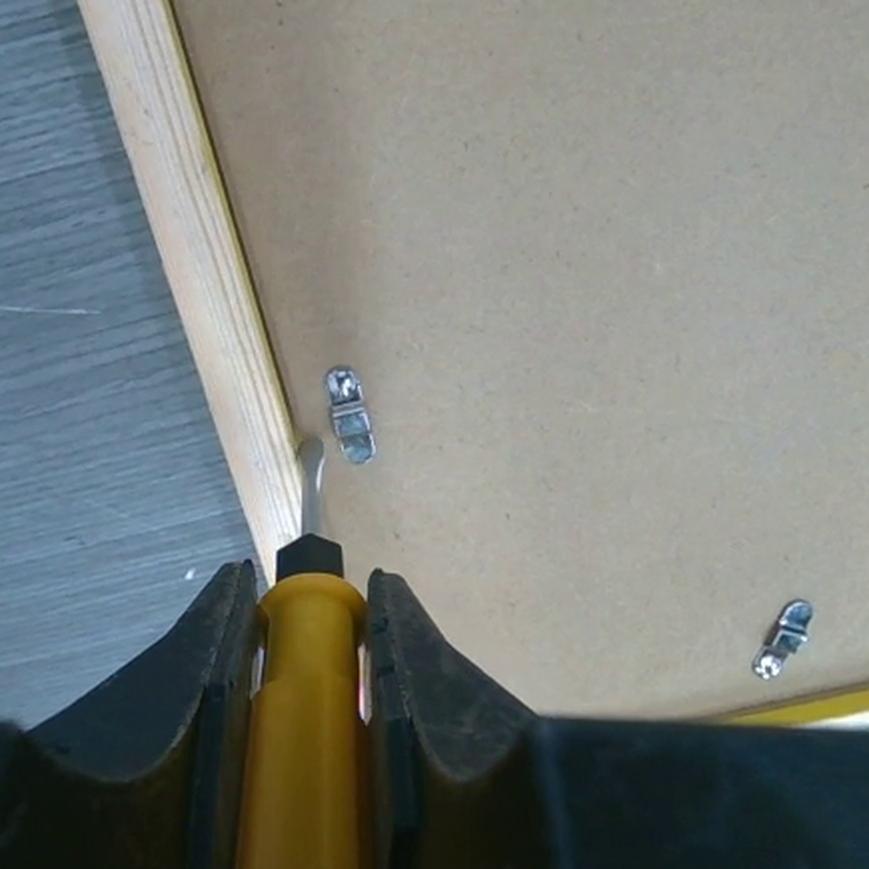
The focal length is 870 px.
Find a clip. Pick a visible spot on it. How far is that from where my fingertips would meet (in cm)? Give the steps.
Where the fingertips would meet: pixel (307, 588), depth ≈ 14.9 cm
Clip: pixel (348, 414), depth ≈ 20.1 cm
Forward = object depth - fingertip depth = 20.1 - 14.9 = 5.2 cm
Right of the fingertips ≈ 0.9 cm
Down from the fingertips ≈ -3.4 cm
Distance = √(forward² + right² + down²) = √(5.2² + 0.9² + (-3.4)²) = 6.3 cm
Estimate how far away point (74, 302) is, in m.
0.199
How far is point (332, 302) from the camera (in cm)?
19.1
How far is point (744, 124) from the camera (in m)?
0.176
